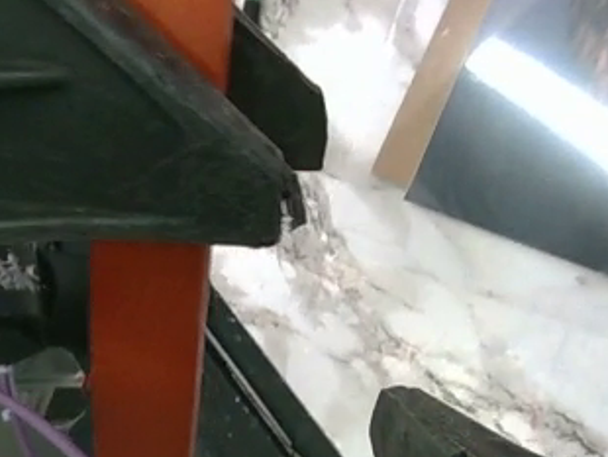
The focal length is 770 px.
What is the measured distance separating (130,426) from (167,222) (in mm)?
50

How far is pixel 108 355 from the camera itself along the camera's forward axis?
0.432 feet

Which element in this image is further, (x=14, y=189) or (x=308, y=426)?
(x=308, y=426)

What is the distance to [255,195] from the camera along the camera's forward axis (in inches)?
4.20

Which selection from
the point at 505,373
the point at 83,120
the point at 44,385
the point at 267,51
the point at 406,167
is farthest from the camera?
the point at 44,385

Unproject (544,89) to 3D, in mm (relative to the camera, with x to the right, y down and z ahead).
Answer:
(112, -65, 392)

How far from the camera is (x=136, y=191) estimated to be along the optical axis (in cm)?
10.8

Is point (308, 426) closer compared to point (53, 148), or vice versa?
point (53, 148)

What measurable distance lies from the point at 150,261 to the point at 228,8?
1.61 inches

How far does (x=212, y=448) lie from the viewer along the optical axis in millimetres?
455

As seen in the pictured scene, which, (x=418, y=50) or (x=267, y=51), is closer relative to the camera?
(x=267, y=51)

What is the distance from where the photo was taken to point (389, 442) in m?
0.144

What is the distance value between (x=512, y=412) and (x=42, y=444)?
0.322 metres

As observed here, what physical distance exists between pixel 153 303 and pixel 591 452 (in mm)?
293

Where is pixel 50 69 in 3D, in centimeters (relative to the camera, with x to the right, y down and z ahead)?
(-3.4, -2.1, 10.2)

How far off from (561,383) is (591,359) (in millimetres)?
17

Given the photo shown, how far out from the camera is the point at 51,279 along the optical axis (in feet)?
1.481

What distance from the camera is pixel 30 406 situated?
51.0 cm

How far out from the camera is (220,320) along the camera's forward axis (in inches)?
18.37

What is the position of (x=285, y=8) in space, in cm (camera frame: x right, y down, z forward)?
(-1.3, -13.0, 47.5)

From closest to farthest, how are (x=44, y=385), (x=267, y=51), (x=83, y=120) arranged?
(x=83, y=120) < (x=267, y=51) < (x=44, y=385)

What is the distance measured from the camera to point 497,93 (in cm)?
40.4

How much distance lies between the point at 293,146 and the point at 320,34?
0.343 m
